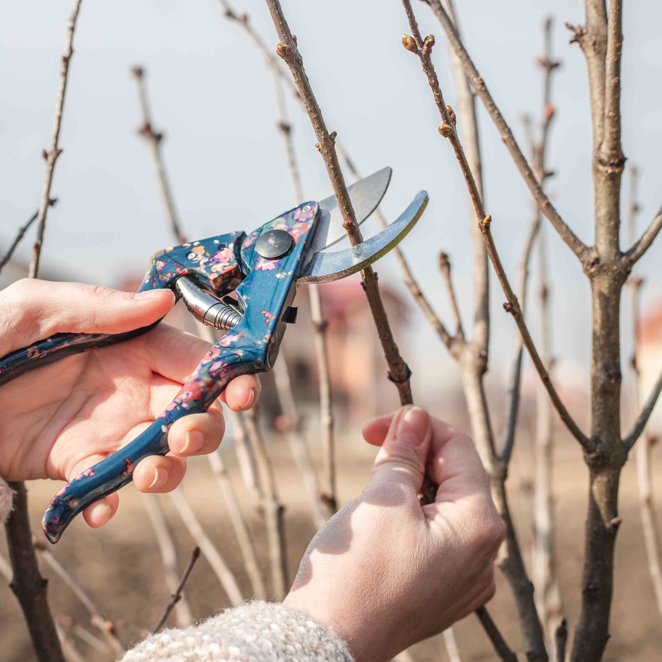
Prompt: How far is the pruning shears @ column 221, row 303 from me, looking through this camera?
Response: The depth is 0.373 meters.

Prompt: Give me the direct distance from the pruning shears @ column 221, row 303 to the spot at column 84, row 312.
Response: Estimated: 0.055 meters.

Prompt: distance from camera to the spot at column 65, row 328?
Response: Looks like 0.370 meters.

